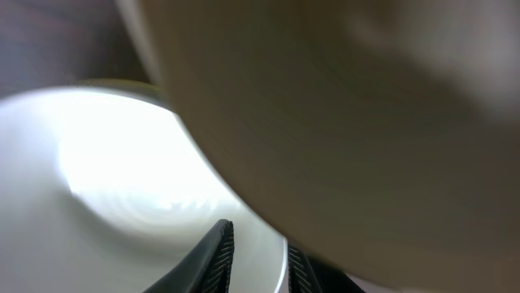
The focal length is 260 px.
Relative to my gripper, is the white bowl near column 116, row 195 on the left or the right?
left
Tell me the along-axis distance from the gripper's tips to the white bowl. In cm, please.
4.3
